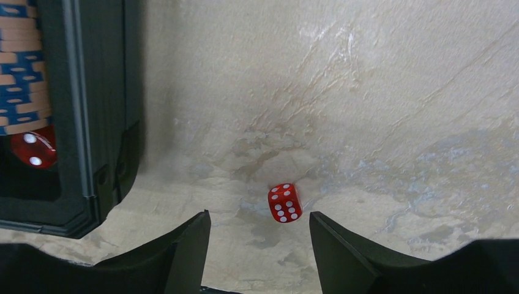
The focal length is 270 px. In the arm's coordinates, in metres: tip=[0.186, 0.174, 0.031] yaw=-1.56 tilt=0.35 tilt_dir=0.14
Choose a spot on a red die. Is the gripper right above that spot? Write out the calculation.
Red die: pixel (283, 199)
Spot straight below the gripper: (262, 189)
Offset right in the image ~ 0.013 m
Offset up in the image ~ 0.003 m
Image right, in the arm's axes = (cos(yaw), sin(yaw)) = (cos(-1.56), sin(-1.56)) = (0.011, -1.000)
Image up, in the arm's axes = (-sin(yaw), cos(yaw)) = (1.000, 0.011)
Move = offset right * image right + offset up * image up = 0.013 * (0.011, -1.000) + 0.003 * (1.000, 0.011) = (0.003, -0.013) m
Target = tip + move = (0.186, 0.174) + (0.003, -0.013) = (0.189, 0.161) m
Length of the move = sqrt(0.003**2 + (-0.013)**2) = 0.013 m
Lined up (within 0.02 m)? 0.013 < 0.02, so yes
